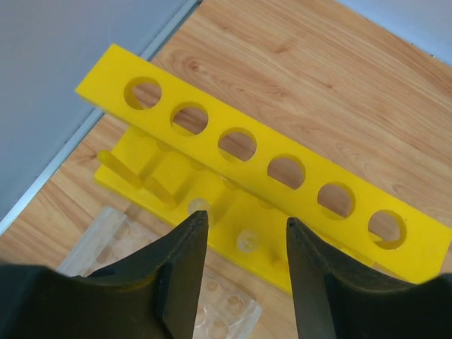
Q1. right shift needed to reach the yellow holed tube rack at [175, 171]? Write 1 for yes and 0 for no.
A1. 0

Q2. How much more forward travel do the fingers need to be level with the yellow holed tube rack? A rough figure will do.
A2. 8 cm

